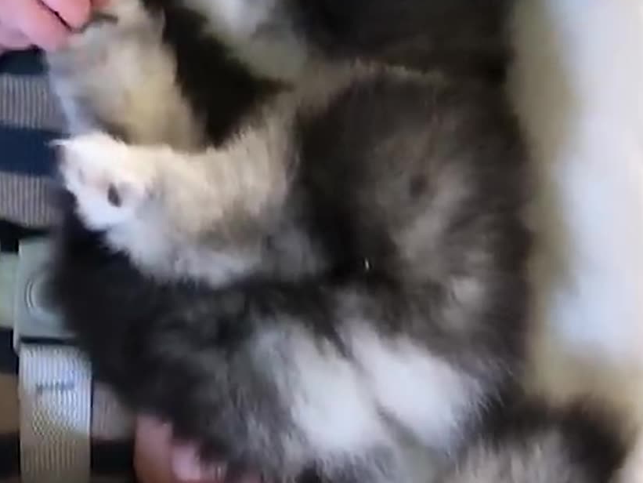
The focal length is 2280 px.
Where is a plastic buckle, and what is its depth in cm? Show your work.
Pixel: (34, 297)
Opposite edges: (30, 239), (38, 342)
Apparent size = √((38 − 30)² + (342 − 239)²) = 103 px
Actual size ≈ 5.0 cm
Depth = focal length × actual size / apparent size = 2280 × 5.0 / 103 = 110.7 cm
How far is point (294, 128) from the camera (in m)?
1.002
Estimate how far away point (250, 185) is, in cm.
98.6
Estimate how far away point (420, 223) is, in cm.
99.1
